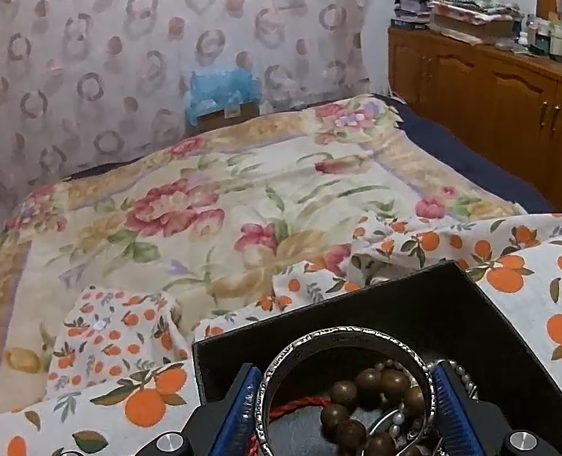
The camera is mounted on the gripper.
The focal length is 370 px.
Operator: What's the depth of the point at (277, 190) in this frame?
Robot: approximately 0.908m
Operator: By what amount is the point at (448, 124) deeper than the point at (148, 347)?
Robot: approximately 1.122m
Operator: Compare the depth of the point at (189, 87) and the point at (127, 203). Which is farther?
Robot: the point at (189, 87)
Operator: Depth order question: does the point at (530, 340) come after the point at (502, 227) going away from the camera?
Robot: no
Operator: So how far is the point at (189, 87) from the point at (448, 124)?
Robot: approximately 1.322m
